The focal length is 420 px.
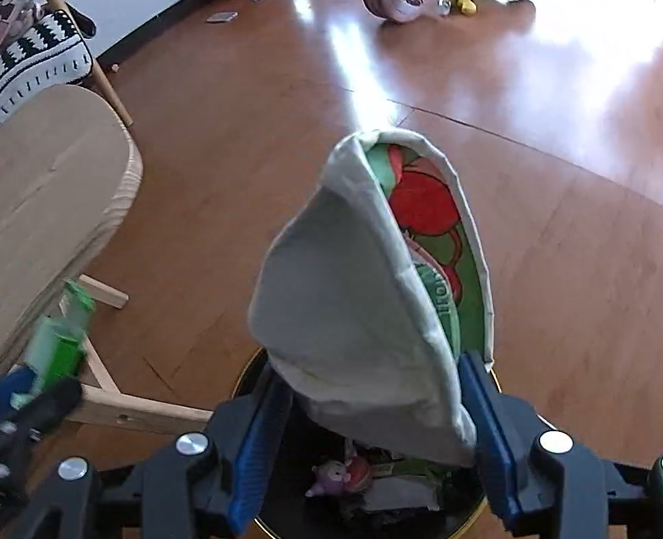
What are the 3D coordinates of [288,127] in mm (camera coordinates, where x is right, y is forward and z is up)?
(-112, 989, 349)

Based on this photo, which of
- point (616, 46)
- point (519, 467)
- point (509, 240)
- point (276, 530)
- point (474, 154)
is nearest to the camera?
point (519, 467)

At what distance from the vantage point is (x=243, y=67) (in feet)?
4.12

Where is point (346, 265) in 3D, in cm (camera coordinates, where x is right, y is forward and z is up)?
(0.3, 8.5, 0.1)

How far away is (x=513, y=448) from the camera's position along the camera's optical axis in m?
0.07

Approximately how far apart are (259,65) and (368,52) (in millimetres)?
362

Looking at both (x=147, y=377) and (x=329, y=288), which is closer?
(x=329, y=288)

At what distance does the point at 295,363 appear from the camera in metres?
0.10

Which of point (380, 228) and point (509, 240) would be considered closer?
point (380, 228)

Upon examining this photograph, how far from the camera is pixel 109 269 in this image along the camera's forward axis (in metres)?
0.88

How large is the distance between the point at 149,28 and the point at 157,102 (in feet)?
2.71

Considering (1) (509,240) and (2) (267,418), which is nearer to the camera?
(2) (267,418)

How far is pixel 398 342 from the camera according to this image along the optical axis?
83mm

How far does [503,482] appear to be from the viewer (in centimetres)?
6.6

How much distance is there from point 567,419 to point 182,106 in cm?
130.1

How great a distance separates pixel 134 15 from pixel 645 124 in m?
2.13

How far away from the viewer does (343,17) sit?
1.32 m

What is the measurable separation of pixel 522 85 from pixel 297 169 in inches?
23.60

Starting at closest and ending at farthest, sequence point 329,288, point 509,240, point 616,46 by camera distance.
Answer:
point 329,288
point 509,240
point 616,46

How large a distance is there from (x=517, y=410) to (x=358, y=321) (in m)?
0.04

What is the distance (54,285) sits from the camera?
0.790 ft

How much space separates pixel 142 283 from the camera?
821mm

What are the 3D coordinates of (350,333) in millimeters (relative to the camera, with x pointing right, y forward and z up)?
(4, 88, -14)
